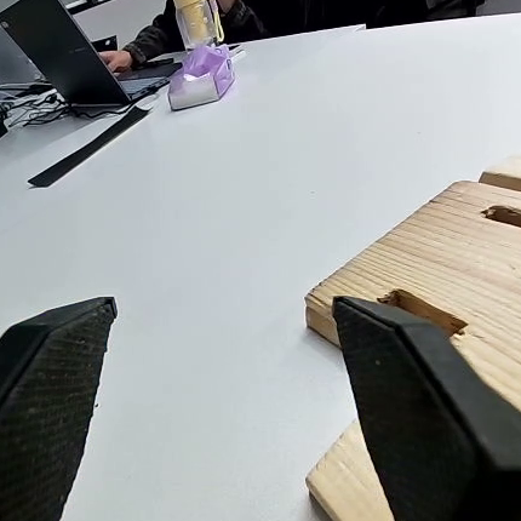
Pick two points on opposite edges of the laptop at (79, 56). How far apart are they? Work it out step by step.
True span ≈ 33.8 cm
Endpoints: (2, 11), (145, 96)
Span in the image = √((145 - 2)² + (96 - 11)²) = 166 px
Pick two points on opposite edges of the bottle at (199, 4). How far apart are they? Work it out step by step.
True span ≈ 8.3 cm
Endpoints: (176, 10), (214, 1)
Span in the image = √((214 - 176)² + (10 - 1)²) = 39 px
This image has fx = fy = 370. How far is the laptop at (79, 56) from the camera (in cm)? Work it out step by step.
Depth = focal length · true span / span in the image = 370 · 33.8 / 166 = 75.3 cm
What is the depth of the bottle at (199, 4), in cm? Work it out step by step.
Depth = focal length · true span / span in the image = 370 · 8.3 / 39 = 78.7 cm
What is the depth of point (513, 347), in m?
0.152
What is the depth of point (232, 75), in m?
0.652
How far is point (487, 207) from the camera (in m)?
0.213
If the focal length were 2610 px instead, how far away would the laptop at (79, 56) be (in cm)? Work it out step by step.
Depth = focal length · true span / span in the image = 2610 · 33.8 / 166 = 531.4 cm
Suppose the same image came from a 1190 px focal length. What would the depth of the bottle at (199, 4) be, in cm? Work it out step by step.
Depth = focal length · true span / span in the image = 1190 · 8.3 / 39 = 253.3 cm
